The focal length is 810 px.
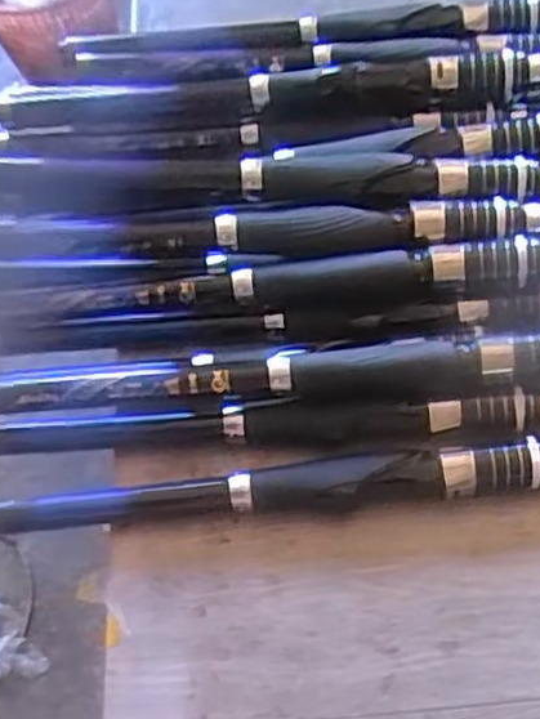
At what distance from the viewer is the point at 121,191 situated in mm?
522

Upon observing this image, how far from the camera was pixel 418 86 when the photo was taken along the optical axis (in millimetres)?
555

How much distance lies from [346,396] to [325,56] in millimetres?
260

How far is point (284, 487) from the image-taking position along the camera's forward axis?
1.444 ft

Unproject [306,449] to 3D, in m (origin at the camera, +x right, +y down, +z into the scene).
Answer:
(0.022, 0.054, 0.468)

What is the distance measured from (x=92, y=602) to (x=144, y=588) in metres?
0.87

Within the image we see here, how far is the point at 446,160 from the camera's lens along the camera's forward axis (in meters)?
0.50

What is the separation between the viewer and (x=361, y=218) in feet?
1.60

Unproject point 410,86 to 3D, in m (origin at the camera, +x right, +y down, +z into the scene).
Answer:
(0.094, -0.170, 0.556)

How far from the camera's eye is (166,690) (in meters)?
0.41

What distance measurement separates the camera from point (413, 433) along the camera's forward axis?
454 millimetres

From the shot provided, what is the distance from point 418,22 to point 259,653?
0.45 meters

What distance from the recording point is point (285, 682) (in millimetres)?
397

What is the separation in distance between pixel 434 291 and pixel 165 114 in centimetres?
23.0

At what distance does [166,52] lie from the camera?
62.7cm

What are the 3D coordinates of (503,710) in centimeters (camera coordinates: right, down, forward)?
(11.7, 17.6, 37.2)

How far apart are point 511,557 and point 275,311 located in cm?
19.9

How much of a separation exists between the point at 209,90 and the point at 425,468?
0.987 ft
